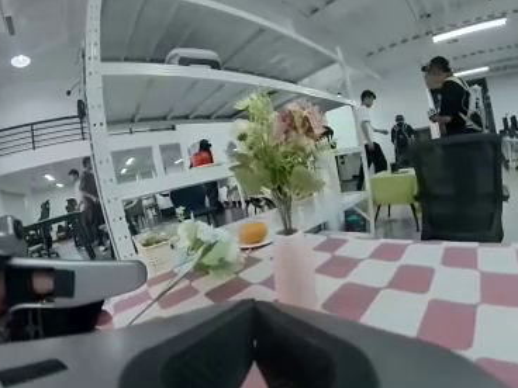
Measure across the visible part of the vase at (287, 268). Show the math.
Physical size ≈ 5.2 cm
Endpoints: (273, 271), (312, 265)
Size in the image = sqrt((312 - 273)^2 + (271 - 265)^2) = 39 px
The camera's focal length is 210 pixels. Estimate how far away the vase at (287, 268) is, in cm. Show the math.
Distance = focal length * physical size / size in the image = 210 * 5.2 / 39 = 28.0 cm
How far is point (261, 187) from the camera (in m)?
0.287
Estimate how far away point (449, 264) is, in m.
0.284
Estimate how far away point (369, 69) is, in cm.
375.9
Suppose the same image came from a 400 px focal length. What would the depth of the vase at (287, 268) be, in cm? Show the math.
Distance = focal length * physical size / size in the image = 400 * 5.2 / 39 = 53.3 cm
